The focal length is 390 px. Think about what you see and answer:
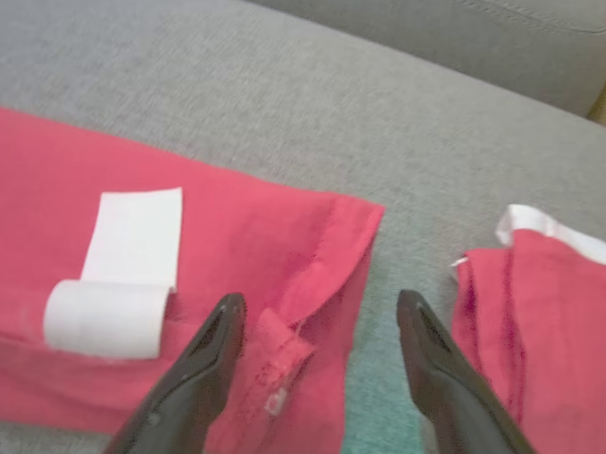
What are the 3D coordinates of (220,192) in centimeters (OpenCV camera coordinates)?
(-2.9, -1.2, 14.0)

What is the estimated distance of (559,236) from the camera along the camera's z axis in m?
0.134

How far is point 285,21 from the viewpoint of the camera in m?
0.246

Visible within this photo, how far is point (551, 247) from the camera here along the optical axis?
5.05 inches

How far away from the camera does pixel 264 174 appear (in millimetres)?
162

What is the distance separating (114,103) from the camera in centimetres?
17.1

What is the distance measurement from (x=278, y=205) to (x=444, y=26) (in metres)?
0.298

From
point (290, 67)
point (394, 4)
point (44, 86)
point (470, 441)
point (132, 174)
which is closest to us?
point (470, 441)

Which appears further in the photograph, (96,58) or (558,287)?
(96,58)

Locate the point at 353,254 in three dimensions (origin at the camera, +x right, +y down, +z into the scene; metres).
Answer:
(0.016, 0.009, 0.120)

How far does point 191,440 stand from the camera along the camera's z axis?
68 mm

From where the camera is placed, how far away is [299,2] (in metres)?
0.354

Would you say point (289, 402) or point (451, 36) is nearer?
point (289, 402)

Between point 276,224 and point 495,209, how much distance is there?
0.108 metres

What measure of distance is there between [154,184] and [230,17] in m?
0.137

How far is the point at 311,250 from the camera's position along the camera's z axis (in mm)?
121

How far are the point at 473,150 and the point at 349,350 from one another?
0.421 ft

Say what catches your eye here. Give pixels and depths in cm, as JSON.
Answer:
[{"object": "curled white tag", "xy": [125, 272], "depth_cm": 12.0}]
